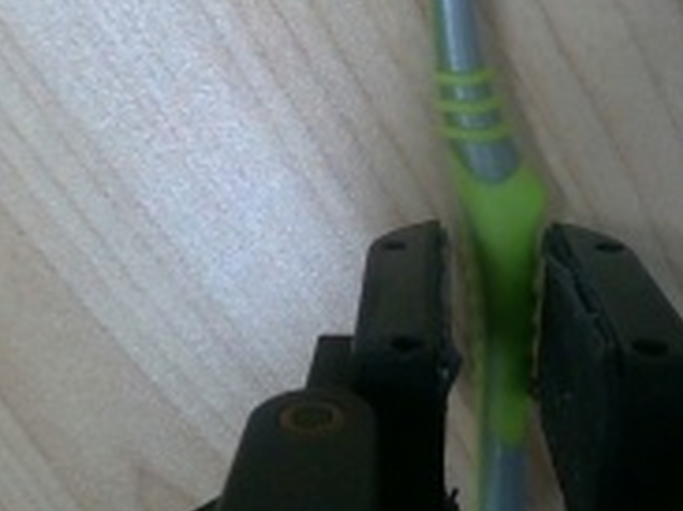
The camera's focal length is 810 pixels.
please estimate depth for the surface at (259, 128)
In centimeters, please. 11.4
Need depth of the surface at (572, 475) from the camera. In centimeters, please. 8.1
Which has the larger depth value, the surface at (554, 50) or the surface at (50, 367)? surface at (50, 367)
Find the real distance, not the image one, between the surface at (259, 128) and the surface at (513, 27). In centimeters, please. 3.7
